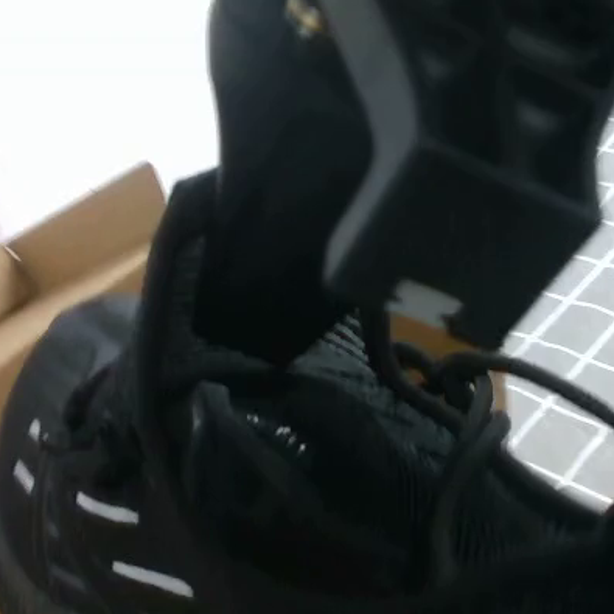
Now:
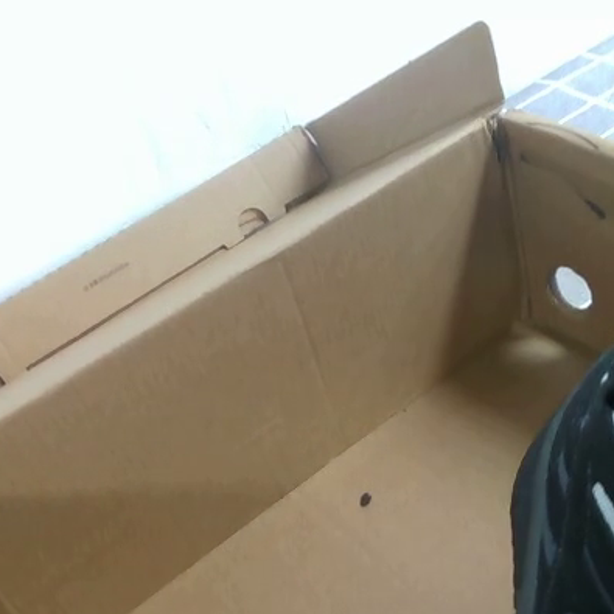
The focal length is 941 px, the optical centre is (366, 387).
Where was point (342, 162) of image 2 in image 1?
[45, 275]
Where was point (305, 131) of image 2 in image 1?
[7, 249]
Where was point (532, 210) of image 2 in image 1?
hidden
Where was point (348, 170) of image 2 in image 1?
[52, 283]
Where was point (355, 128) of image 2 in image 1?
[53, 247]
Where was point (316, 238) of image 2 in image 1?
[17, 360]
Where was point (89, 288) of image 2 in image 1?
out of view
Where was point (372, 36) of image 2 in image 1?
[62, 161]
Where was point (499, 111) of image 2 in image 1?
hidden
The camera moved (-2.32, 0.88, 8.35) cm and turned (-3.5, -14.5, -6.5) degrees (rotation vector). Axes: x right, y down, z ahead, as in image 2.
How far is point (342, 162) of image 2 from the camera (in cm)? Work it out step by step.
Match in image 1: (45, 275)
Lens distortion: small
With the camera's turn undone = (45, 275) rotated by (3.5, 14.5, 6.5) degrees = (309, 202)
Shift in y = 202 - 162 = 40 px
Pixels from centre = 202 - 387 = -185 px
Depth = (focal length * move down - pixels from centre * move ahead) / shift = (941 * 0.88 - (-185) * 8.35) / 40 = (828.08 - (-1544.75)) / 40 = 2372.83 / 40 = 59.3 cm
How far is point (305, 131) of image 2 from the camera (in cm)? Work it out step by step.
Match in image 1: (7, 249)
Lens distortion: small
With the camera's turn undone = (7, 249) rotated by (3.5, 14.5, 6.5) degrees = (278, 174)
Shift in y = 174 - 131 = 43 px
Pixels from centre = 174 - 387 = -213 px
Depth = (focal length * move down - pixels from centre * move ahead) / shift = (941 * 0.88 - (-213) * 8.35) / 43 = (828.08 - (-1778.55)) / 43 = 2606.63 / 43 = 60.6 cm
